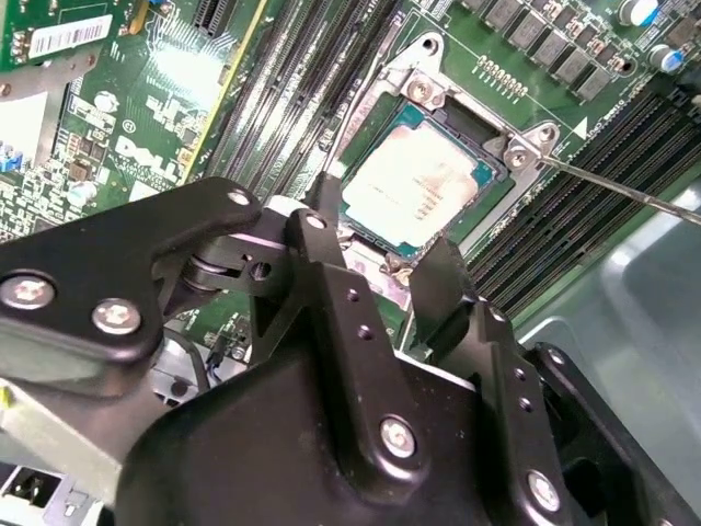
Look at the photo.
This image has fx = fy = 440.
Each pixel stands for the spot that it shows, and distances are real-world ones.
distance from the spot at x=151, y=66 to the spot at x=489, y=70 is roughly 124 millimeters
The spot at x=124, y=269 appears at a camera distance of 72 millimeters.
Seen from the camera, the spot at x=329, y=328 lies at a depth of 79 millimeters.
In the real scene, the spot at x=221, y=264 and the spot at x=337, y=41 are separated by 94 millimeters, point to point.
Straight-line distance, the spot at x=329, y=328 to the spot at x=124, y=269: 36 millimeters.
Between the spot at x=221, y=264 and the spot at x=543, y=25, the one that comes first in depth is the spot at x=221, y=264.
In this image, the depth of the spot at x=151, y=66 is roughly 160 millimeters.
